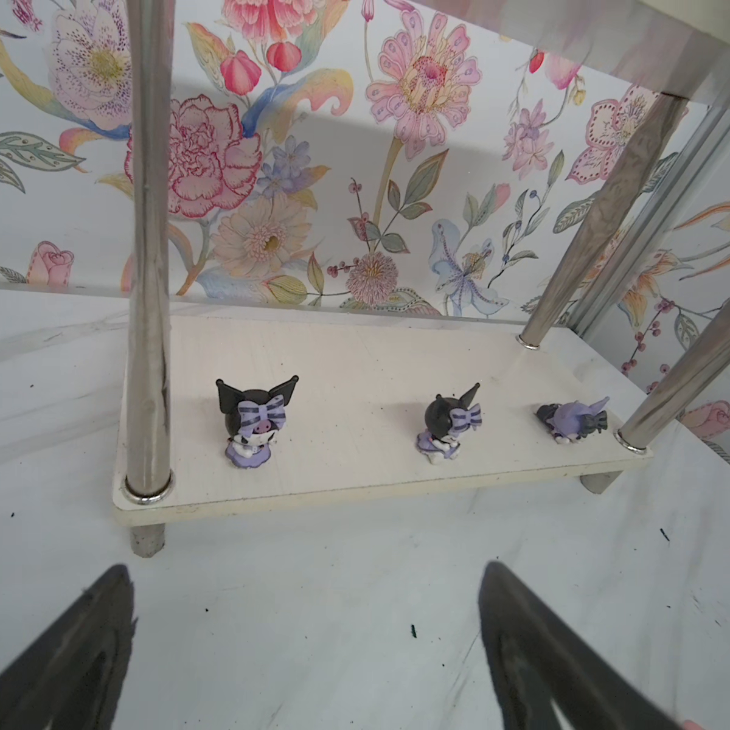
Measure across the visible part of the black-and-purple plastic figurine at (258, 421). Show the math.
True size: about 5.2 cm
Edges: (257, 389), (261, 463)
Apparent size = sqrt((261 - 257)^2 + (463 - 389)^2) = 74 px
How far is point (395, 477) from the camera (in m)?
0.310
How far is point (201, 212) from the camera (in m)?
0.534
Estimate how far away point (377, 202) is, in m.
0.594
